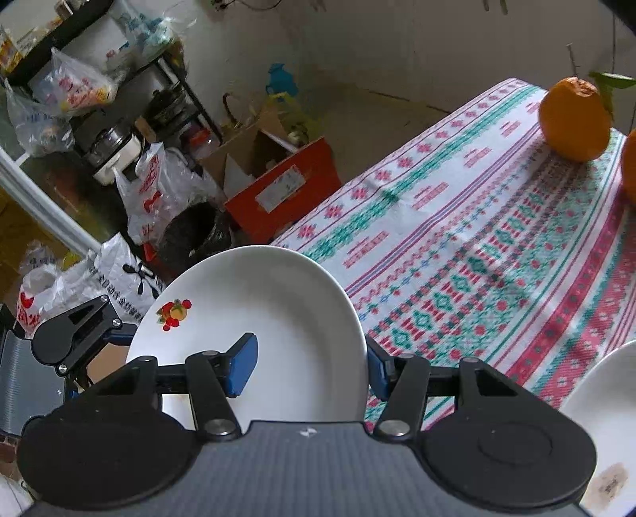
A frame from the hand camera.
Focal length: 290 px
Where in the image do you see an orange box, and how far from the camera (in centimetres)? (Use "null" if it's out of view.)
column 286, row 191, 75 centimetres

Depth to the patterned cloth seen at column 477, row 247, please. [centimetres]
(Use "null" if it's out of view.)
18 centimetres

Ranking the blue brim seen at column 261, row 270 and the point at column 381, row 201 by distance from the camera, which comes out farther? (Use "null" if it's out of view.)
null

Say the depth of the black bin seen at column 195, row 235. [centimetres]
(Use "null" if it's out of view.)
95 centimetres

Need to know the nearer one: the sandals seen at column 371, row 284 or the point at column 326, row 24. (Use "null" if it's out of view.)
null

